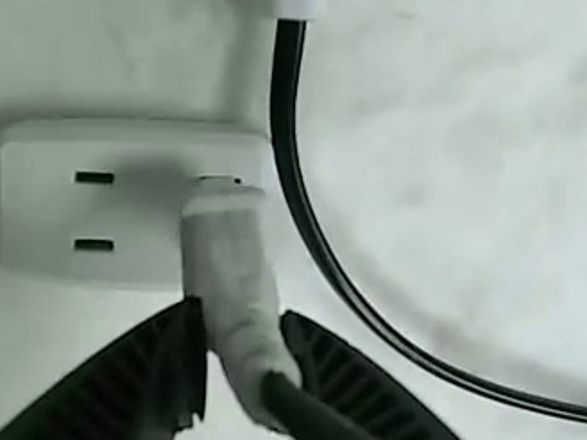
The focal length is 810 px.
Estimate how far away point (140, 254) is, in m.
0.153
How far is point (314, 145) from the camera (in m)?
0.155
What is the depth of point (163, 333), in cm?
12.0
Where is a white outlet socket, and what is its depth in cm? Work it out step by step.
Location: (81, 195)
Edge pixels: (108, 285), (117, 121)
Size in pixels = sqrt((117 - 108)^2 + (285 - 121)^2) = 164 px
Physical size: about 3.1 cm
Depth = focal length * physical size / size in pixels = 810 * 3.1 / 164 = 15.3 cm
